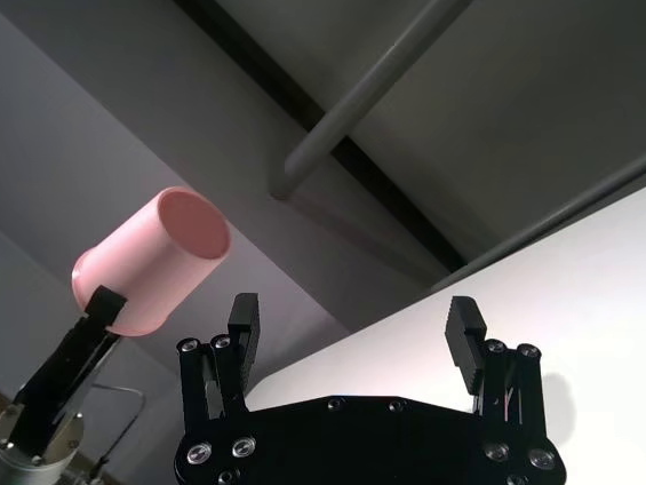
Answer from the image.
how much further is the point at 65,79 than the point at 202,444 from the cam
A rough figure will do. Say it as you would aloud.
Fifty-nine centimetres
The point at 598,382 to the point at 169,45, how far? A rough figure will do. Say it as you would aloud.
Ninety-two centimetres
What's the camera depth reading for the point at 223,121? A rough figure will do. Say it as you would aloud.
Eighty-seven centimetres
